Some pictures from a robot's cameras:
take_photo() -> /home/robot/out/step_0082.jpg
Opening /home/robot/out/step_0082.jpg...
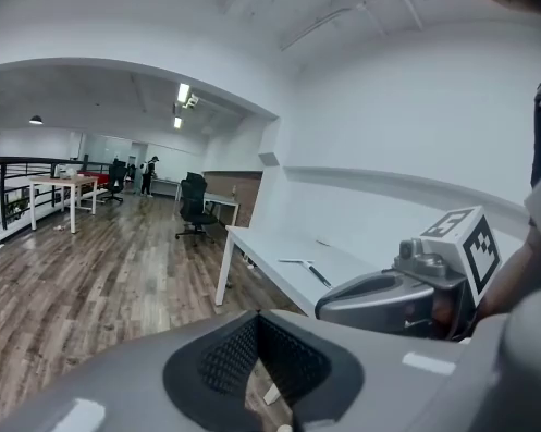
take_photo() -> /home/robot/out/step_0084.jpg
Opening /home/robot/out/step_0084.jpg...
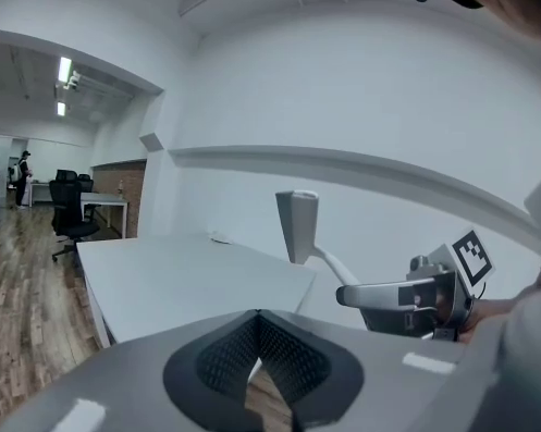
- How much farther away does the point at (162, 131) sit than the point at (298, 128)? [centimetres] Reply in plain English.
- Depth-wise, the point at (162, 131) exceeds the point at (298, 128) by 48cm.
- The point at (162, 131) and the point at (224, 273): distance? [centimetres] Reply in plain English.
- distance from the point at (162, 131) to the point at (224, 273) is roughly 167cm
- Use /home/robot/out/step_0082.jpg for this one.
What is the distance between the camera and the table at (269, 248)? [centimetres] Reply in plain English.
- The table at (269, 248) appears at a camera distance of 99cm.
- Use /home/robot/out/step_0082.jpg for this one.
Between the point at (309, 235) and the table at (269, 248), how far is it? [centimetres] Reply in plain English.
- The table at (269, 248) and the point at (309, 235) are 99cm apart.
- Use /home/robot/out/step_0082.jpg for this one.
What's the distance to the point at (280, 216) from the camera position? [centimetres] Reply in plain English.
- From the lens, the point at (280, 216) is about 237cm away.
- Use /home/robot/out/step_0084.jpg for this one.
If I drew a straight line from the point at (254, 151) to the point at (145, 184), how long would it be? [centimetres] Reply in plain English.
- The point at (254, 151) and the point at (145, 184) sit about 143cm from each other.
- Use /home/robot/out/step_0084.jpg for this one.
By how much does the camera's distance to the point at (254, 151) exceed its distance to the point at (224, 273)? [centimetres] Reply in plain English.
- The front-to-back separation from the point at (224, 273) back to the point at (254, 151) is 52cm.
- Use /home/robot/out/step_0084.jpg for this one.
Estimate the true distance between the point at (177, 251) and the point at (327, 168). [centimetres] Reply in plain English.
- Measured point to point, the point at (177, 251) and the point at (327, 168) are 106cm apart.
